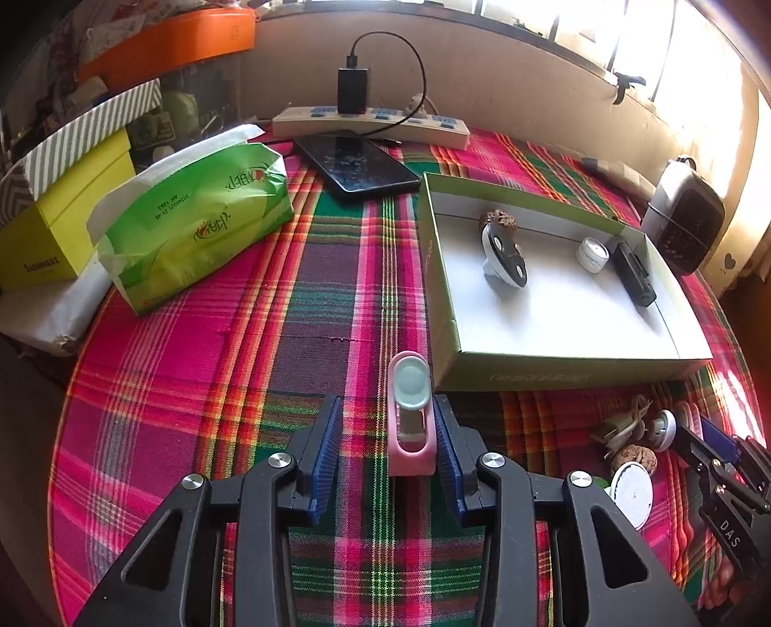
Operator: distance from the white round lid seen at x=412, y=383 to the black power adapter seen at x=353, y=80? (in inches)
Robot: 14.3
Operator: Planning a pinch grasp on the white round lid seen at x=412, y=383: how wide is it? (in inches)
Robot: 0.6
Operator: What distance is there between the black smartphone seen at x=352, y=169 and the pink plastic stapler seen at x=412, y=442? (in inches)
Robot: 9.1
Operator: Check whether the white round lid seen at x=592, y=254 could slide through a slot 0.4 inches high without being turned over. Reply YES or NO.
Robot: NO
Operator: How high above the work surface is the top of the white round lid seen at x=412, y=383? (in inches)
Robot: 1.0
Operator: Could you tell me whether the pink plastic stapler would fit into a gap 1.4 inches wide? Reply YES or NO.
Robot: YES
